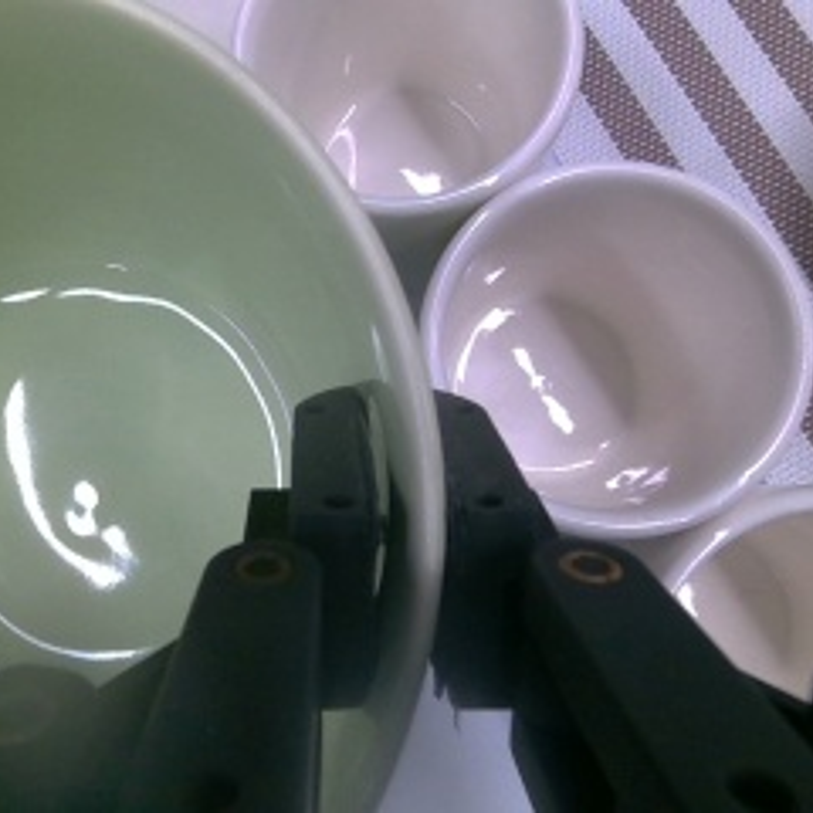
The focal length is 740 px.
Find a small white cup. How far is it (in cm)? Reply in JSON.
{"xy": [618, 313], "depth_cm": 17.1}
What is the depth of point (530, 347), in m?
0.18
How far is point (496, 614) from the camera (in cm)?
7.5
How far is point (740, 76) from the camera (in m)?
0.19
